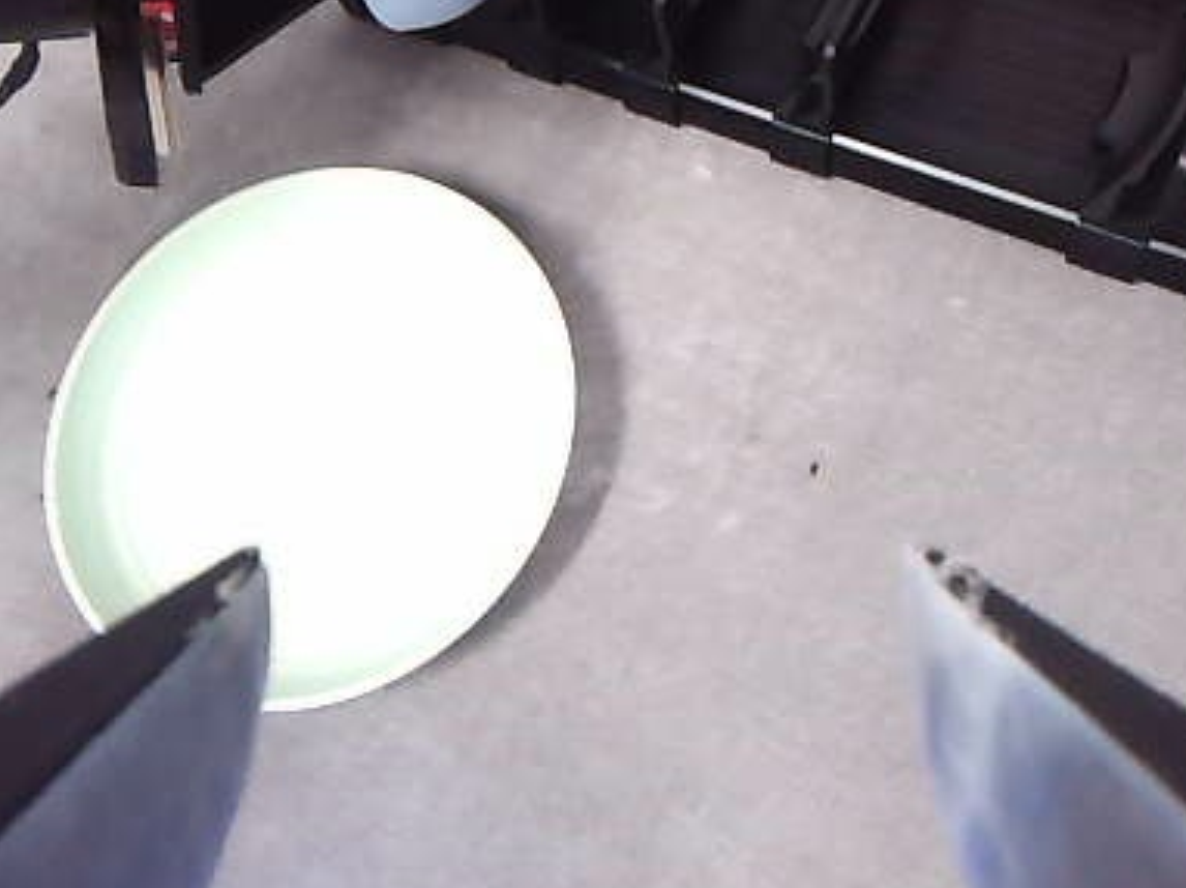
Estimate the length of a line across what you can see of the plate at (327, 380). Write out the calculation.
True size ~ 18.9 cm
Opposite edges: (95, 324), (539, 534)
Apparent size = sqrt((539 - 95)**2 + (534 - 324)**2) = 491 px
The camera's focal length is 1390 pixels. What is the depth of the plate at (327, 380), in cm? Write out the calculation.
Distance = focal length * true size / apparent size = 1390 * 18.9 / 491 = 53.5 cm
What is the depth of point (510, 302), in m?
0.512
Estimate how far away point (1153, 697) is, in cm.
10.3
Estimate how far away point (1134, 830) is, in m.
0.091
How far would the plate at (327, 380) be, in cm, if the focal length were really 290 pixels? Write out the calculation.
Distance = focal length * true size / apparent size = 290 * 18.9 / 491 = 11.2 cm
